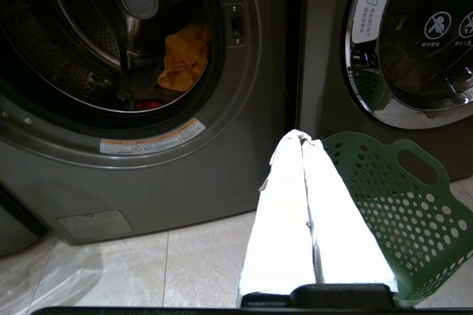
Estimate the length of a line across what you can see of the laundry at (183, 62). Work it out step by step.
True size ~ 18.2 cm
Endpoints: (178, 91), (192, 23)
Apparent size = sqrt((192 - 178)**2 + (91 - 23)**2) = 69 px
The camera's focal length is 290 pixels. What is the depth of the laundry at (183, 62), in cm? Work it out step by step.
Depth = focal length * true size / apparent size = 290 * 18.2 / 69 = 76.5 cm
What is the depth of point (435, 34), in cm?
56.0
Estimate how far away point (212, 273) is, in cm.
75.5
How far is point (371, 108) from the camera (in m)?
0.653
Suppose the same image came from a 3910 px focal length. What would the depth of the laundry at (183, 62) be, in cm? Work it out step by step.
Depth = focal length * true size / apparent size = 3910 * 18.2 / 69 = 1031.3 cm
